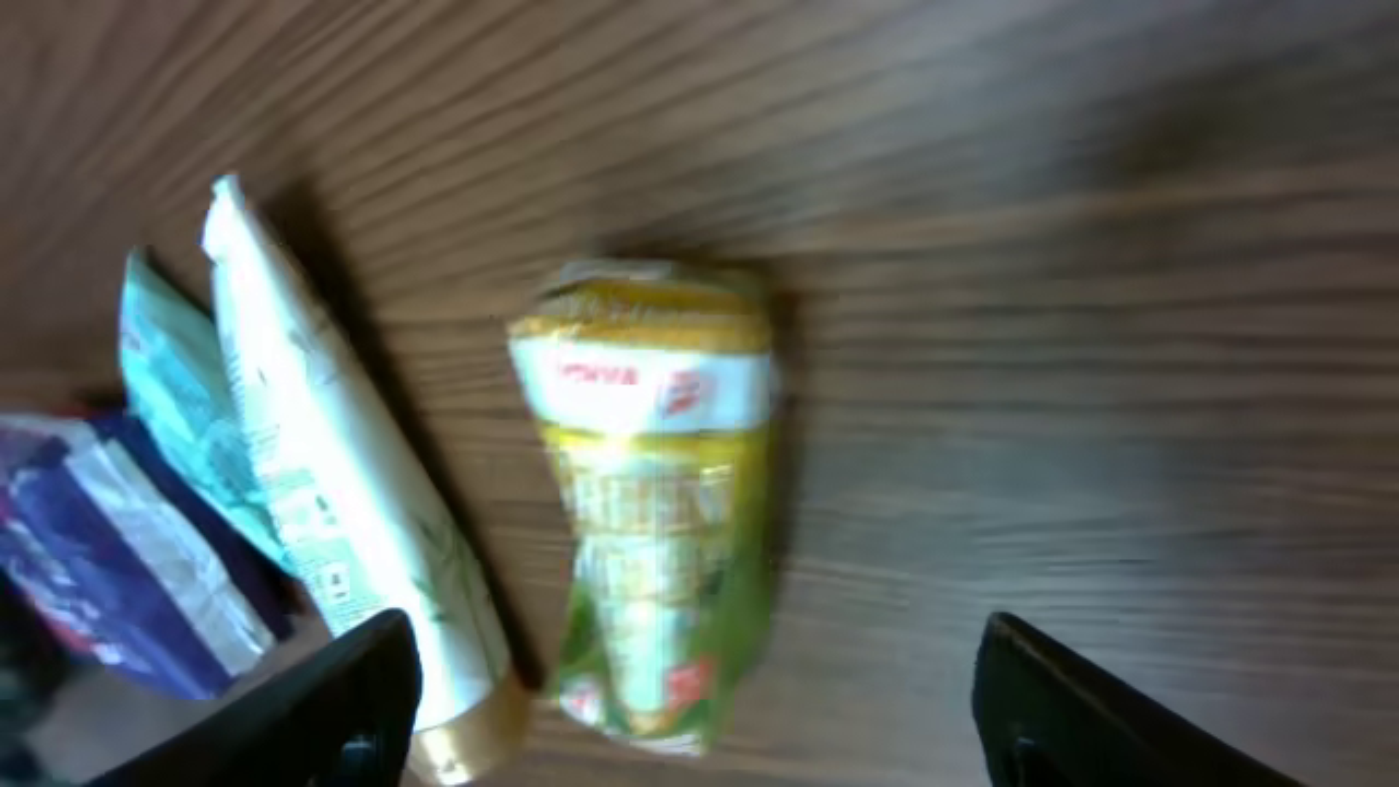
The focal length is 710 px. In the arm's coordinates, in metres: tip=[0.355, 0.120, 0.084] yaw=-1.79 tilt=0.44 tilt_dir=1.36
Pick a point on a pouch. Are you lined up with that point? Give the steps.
Pouch: at (652, 514)
Going straight down, the gripper lands at: (860, 387)
Gap right in the image: about -0.034 m
Gap up in the image: about -0.020 m
Image right, in the arm's axes = (cos(yaw), sin(yaw)) = (cos(-1.79), sin(-1.79)) = (-0.217, -0.976)
Image up, in the arm's axes = (-sin(yaw), cos(yaw)) = (0.976, -0.217)
Move = gap right * image right + gap up * image up = -0.034 * (-0.217, -0.976) + (-0.020) * (0.976, -0.217) = (-0.012, 0.038) m
New position = tip + move = (0.355, 0.120) + (-0.012, 0.038) = (0.343, 0.158) m
Length of the move = sqrt((-0.012)^2 + 0.038^2) = 0.040 m
Lined up (within 0.02 m)? 0.040 >= 0.02, so no
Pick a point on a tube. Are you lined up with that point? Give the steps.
Tube: at (328, 473)
Going straight down, the gripper lands at: (860, 387)
Gap right in the image: about -0.159 m
Gap up in the image: about -0.048 m
Image right, in the arm's axes = (cos(yaw), sin(yaw)) = (cos(-1.79), sin(-1.79)) = (-0.217, -0.976)
Image up, in the arm's axes = (-sin(yaw), cos(yaw)) = (0.976, -0.217)
Move = gap right * image right + gap up * image up = -0.159 * (-0.217, -0.976) + (-0.048) * (0.976, -0.217) = (-0.012, 0.166) m
New position = tip + move = (0.355, 0.120) + (-0.012, 0.166) = (0.343, 0.286) m
Length of the move = sqrt((-0.012)^2 + 0.166^2) = 0.166 m
Lined up (within 0.02 m)? 0.166 >= 0.02, so no
